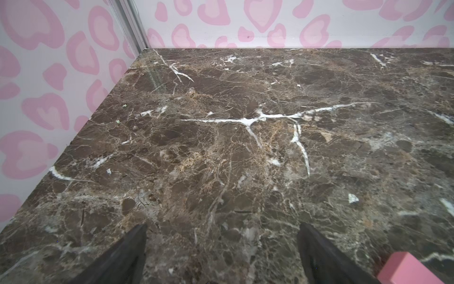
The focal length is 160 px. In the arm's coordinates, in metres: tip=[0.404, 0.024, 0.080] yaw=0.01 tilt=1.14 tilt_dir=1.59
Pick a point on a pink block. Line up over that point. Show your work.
Pink block: at (404, 270)
Where the gripper would land: (224, 247)
Offset right in the picture ≈ 0.137 m
Offset up in the picture ≈ -0.017 m
Picture right, in the arm's axes = (cos(yaw), sin(yaw)) = (cos(0.01), sin(0.01)) = (1.000, 0.010)
Picture up, in the arm's axes = (-sin(yaw), cos(yaw)) = (-0.010, 1.000)
Move = offset right · picture right + offset up · picture up = 0.137 · (1.000, 0.010) + (-0.017) · (-0.010, 1.000) = (0.137, -0.016) m
Target = tip + move = (0.404, 0.024) + (0.137, -0.016) = (0.541, 0.008) m
Length of the move = √(0.137² + (-0.016)²) = 0.138 m
Lined up to begin with (within 0.02 m)? 0.138 ≥ 0.02, so no
